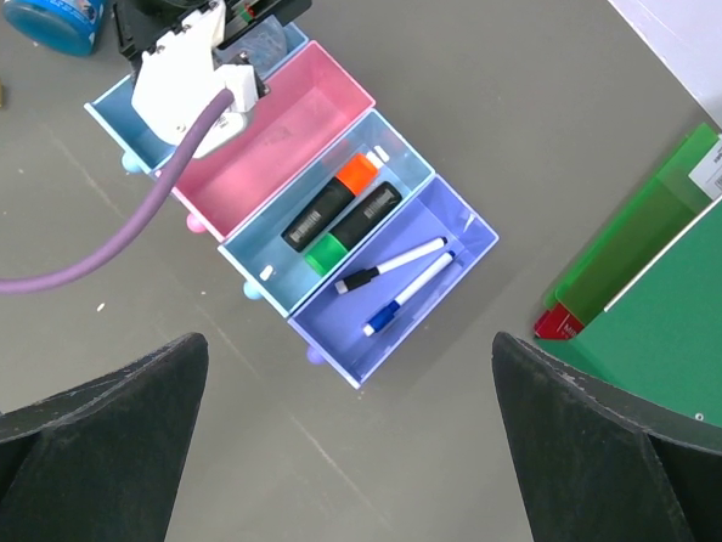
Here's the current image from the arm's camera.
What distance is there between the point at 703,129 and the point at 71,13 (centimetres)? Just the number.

59.1

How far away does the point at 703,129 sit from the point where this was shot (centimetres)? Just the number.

47.4

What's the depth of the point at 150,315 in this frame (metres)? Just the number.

0.421

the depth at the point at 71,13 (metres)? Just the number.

0.390

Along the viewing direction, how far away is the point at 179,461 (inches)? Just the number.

4.8

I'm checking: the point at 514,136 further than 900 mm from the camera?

No.

